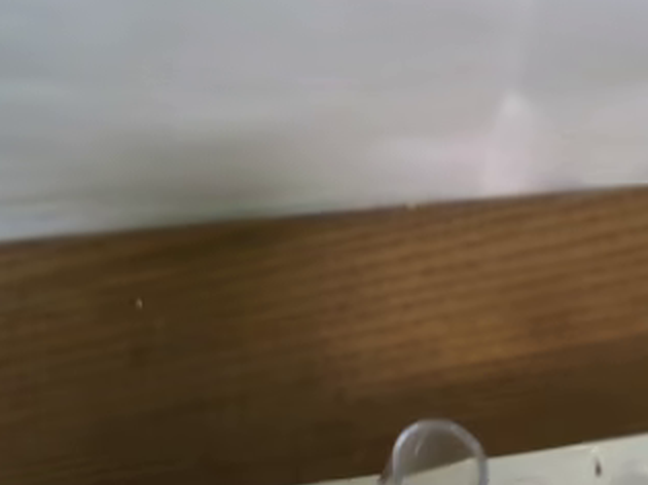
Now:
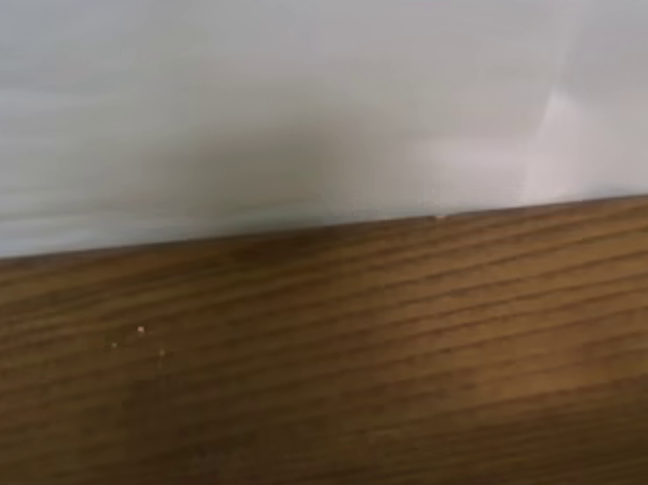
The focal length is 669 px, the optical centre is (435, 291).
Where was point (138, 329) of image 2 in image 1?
[137, 303]
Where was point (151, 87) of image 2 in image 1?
[158, 83]
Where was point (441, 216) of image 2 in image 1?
[412, 206]
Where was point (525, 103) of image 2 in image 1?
[485, 105]
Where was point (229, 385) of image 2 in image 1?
[221, 351]
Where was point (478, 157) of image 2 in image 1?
[444, 152]
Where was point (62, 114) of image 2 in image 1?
[78, 105]
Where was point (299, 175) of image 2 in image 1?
[285, 166]
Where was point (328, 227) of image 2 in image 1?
[309, 215]
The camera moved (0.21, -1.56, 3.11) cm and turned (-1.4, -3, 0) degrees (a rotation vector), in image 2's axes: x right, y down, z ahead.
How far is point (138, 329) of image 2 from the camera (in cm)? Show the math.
Match in image 1: (137, 303)
Lens distortion: small
Without the rotation = (137, 303) rotated by (1.4, 3, 0) degrees = (178, 287)
Shift in y = 287 - 329 = -42 px
Pixels from centre = 287 - 291 = -4 px
Depth = (focal length * move down - pixels from centre * move ahead) / shift = (669 * (-1.56) - (-4) * 3.11) / (-42) = (-1043.64 - (-12.44)) / (-42) = -1031.2 / (-42) = 24.6 cm
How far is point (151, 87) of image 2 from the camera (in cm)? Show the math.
Match in image 1: (158, 83)
Lens distortion: small
Without the rotation = (158, 83) rotated by (1.4, 3, 0) degrees = (196, 69)
Shift in x = 196 - 151 = 45 px
Pixels from centre = 196 - 435 = -239 px
Depth = (focal length * move right - pixels from centre * move ahead) / shift = (669 * 0.21 - (-239) * 3.11) / 45 = (140.49 - (-743.29)) / 45 = 883.78 / 45 = 19.6 cm
